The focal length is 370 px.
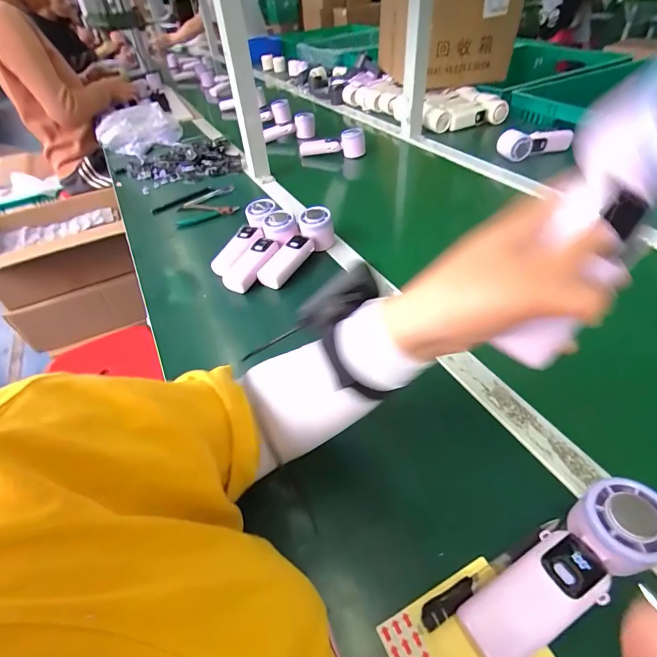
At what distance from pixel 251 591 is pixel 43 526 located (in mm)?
108

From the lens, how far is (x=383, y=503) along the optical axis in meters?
0.435

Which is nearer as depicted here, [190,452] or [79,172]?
[190,452]

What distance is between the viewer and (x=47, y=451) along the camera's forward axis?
0.575 feet

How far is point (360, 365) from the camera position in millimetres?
241

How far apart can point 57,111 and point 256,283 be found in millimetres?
1372

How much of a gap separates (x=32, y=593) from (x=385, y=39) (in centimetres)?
143.0

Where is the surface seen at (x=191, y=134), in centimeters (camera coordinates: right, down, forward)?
(-43.9, -62.3, 119.3)

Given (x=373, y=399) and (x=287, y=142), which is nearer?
(x=373, y=399)

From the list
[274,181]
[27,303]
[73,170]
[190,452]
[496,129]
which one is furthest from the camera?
[73,170]

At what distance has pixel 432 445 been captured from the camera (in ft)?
1.425

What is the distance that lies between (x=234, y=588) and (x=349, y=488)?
0.856 ft

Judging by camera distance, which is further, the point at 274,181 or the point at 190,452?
the point at 274,181

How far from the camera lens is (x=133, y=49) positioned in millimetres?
2001

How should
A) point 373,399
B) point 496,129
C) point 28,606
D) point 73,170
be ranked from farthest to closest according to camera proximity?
point 73,170, point 496,129, point 373,399, point 28,606

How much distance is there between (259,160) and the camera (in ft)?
3.031

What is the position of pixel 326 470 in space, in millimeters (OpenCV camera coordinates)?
(-3, 171, 445)

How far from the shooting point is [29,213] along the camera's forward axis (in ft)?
4.913

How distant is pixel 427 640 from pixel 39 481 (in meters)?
0.269

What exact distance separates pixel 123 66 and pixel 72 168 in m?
1.130

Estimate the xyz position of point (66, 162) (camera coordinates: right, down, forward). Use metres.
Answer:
(-1.016, -0.643, 1.440)

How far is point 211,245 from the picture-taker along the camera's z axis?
2.455 feet

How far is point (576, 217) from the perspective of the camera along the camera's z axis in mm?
198
